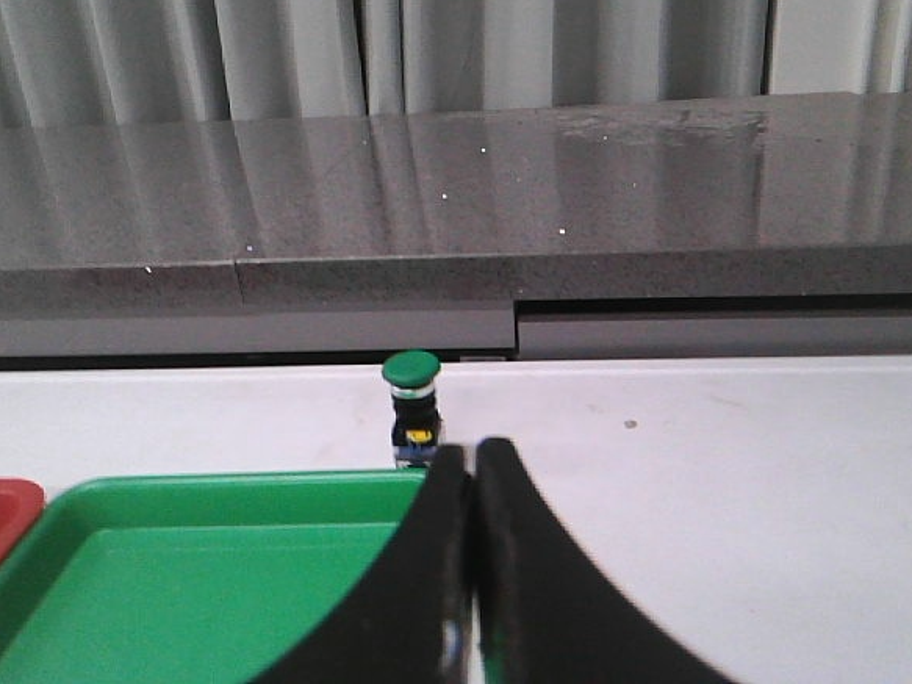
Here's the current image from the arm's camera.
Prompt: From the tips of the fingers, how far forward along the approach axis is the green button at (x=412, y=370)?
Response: 33.8 cm

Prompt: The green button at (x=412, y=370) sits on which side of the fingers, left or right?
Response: left

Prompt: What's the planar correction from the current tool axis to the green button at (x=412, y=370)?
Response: left 3.8 cm and down 14.6 cm

